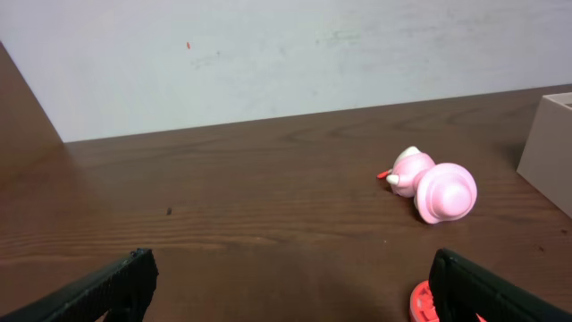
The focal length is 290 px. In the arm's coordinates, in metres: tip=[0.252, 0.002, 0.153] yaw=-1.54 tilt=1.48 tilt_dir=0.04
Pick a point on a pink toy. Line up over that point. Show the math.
Pink toy: at (441, 186)
Spot straight below the gripper: below the picture
Error right in the picture ≈ 0.145 m
Error up in the picture ≈ 0.174 m
Picture right, in the arm's axes = (cos(yaw), sin(yaw)) = (cos(-1.54), sin(-1.54)) = (0.031, -1.000)
Picture up, in the arm's axes = (-sin(yaw), cos(yaw)) = (1.000, 0.031)
Move = error right × picture right + error up × picture up = 0.145 × (0.031, -1.000) + 0.174 × (1.000, 0.031) = (0.178, -0.140) m
Goal = tip + move = (0.252, 0.002) + (0.178, -0.140) = (0.430, -0.138) m
Distance to move = √(0.178² + (-0.140)²) = 0.226 m
Already lined up (within 0.02 m)? 0.226 ≥ 0.02, so no
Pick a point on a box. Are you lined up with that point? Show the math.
Box: at (545, 165)
Spot straight below the gripper: below the picture
Error right in the picture ≈ 0.277 m
Error up in the picture ≈ 0.208 m
Picture right, in the arm's axes = (cos(yaw), sin(yaw)) = (cos(-1.54), sin(-1.54)) = (0.031, -1.000)
Picture up, in the arm's axes = (-sin(yaw), cos(yaw)) = (1.000, 0.031)
Move = error right × picture right + error up × picture up = 0.277 × (0.031, -1.000) + 0.208 × (1.000, 0.031) = (0.217, -0.271) m
Goal = tip + move = (0.252, 0.002) + (0.217, -0.271) = (0.469, -0.269) m
Distance to move = √(0.217² + (-0.271)²) = 0.347 m
Lined up (within 0.02 m)? 0.347 ≥ 0.02, so no
